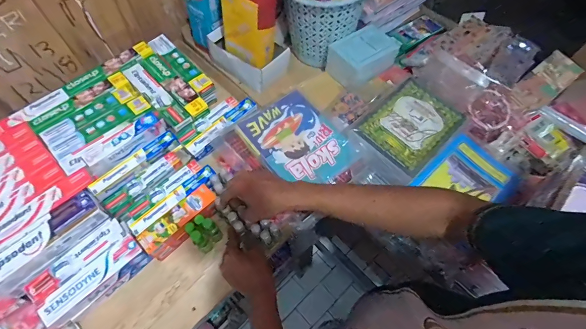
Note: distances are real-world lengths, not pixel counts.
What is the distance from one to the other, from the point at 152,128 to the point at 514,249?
647mm

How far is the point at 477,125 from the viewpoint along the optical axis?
0.69 meters

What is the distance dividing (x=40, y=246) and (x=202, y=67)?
55.3 cm

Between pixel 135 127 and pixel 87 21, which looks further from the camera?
pixel 87 21

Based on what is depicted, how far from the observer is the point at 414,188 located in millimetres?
483

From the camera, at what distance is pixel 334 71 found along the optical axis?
2.740 feet

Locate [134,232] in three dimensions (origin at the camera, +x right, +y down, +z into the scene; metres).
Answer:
(-0.297, 0.126, 0.603)

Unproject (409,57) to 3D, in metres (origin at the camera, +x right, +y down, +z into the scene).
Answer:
(0.308, -0.284, 0.856)

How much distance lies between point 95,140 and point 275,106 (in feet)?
1.26

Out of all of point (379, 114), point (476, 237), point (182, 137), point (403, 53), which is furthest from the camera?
point (403, 53)

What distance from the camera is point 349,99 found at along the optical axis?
77.6 centimetres

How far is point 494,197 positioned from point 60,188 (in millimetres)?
863

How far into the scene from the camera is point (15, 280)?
1.819 feet

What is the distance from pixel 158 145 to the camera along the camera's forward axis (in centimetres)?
68.0

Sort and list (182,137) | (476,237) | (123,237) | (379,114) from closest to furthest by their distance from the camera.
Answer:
1. (476,237)
2. (123,237)
3. (379,114)
4. (182,137)

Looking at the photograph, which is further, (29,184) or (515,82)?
(515,82)

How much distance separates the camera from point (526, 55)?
790mm

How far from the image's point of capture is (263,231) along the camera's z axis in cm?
62.2

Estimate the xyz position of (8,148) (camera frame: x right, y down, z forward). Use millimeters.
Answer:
(-593, -33, 674)

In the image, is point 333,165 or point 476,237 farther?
point 333,165

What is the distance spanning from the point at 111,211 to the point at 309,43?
1.969 feet

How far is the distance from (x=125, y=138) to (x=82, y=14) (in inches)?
13.21

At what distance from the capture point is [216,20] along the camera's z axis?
32.01 inches
